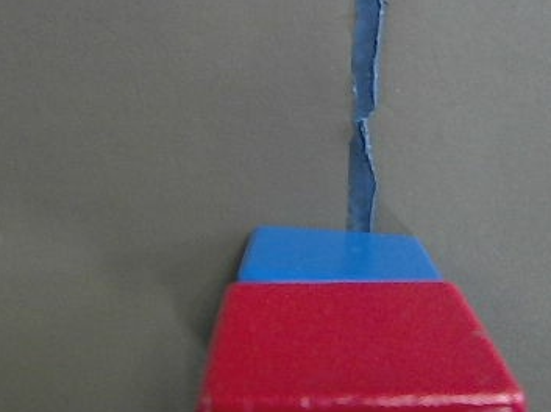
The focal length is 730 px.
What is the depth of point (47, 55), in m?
0.218
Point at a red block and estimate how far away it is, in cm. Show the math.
Position in the image: (333, 375)
Endpoints: (206, 376), (512, 376)
Apparent span = 512 − 206 = 306 px
Physical span ≈ 5.4 cm
Distance = focal length × physical span / apparent span = 730 × 5.4 / 306 = 12.9 cm
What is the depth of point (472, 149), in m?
0.219
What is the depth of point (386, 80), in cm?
21.8
